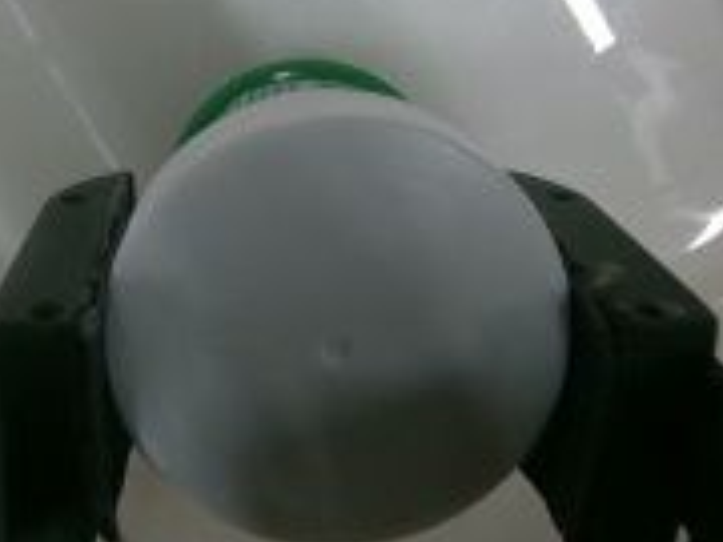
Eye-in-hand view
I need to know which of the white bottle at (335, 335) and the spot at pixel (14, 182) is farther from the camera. The spot at pixel (14, 182)
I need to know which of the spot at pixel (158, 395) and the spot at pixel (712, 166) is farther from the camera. The spot at pixel (712, 166)
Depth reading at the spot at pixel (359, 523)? 8.4 cm
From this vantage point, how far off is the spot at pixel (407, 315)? 7.9 cm
